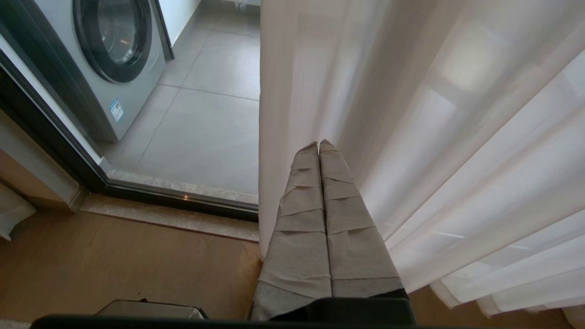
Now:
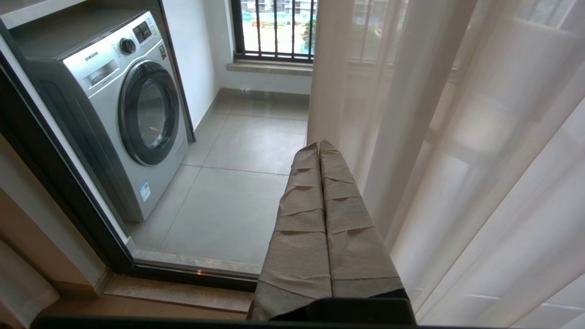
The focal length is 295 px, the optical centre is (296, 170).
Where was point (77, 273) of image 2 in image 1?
[48, 190]
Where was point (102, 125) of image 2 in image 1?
[55, 31]
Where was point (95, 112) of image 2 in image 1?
[43, 14]
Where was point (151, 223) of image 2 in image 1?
[126, 144]
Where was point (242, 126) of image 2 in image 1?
[226, 44]
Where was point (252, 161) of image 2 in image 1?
[235, 85]
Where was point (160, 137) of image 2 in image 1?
[130, 52]
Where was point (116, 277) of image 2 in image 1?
[91, 195]
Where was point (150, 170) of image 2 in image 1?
[120, 88]
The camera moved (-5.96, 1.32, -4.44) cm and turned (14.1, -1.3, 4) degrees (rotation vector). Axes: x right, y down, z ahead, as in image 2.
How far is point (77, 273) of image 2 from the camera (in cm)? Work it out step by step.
Match in image 1: (48, 190)
Lens distortion: small
Corrected for the turn = (48, 190) rotated by (-14.1, 1.3, -4) degrees = (50, 283)
Disparity in x = 50 - 77 = -27 px
Pixels from centre = 50 - 296 = -246 px
Depth = (focal length * move right - pixels from centre * move ahead) / disparity = (295 * (-5.96) - (-246) * (-4.44)) / (-27) = (-1758.2 - 1092.24) / (-27) = -2850.44 / (-27) = 105.6 cm
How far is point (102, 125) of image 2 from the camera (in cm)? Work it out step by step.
Match in image 1: (55, 31)
Lens distortion: too large to triangulate
Estimated depth: about 102.3 cm
